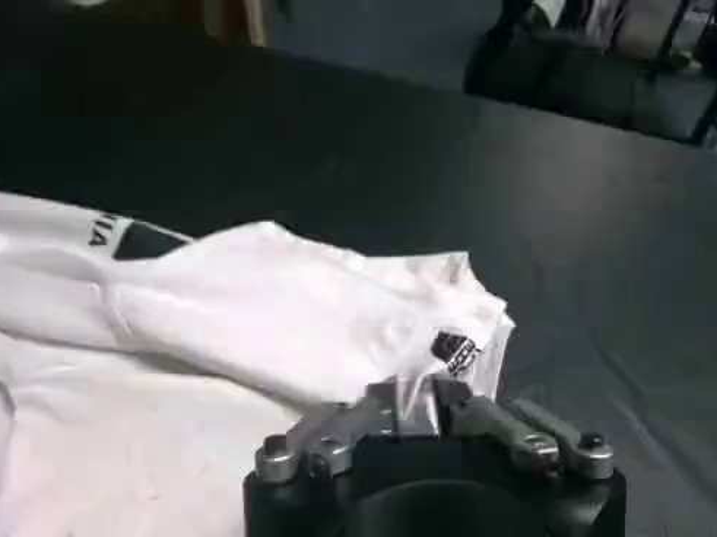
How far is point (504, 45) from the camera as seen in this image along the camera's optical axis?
142.2cm

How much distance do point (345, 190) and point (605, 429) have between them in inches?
10.02

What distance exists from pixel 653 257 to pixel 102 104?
514mm

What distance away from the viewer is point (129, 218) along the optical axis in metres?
0.354

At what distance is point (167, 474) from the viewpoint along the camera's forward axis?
0.221m

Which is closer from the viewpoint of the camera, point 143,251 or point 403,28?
point 143,251

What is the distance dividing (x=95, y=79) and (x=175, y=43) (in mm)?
131

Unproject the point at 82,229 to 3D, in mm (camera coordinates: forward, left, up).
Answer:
(326, 181, 25)

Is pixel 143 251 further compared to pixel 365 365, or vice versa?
pixel 143 251

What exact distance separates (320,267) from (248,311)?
0.172 feet

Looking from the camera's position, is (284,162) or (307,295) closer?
(307,295)

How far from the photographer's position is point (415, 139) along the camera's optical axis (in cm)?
46.0

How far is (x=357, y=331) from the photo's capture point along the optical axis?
0.859ft

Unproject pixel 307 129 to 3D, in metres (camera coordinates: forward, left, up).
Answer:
(0.463, 0.048, 0.133)

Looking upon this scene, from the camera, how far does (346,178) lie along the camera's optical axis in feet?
1.325

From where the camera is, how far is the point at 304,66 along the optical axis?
57.9 cm

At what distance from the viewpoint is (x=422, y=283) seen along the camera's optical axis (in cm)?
30.4
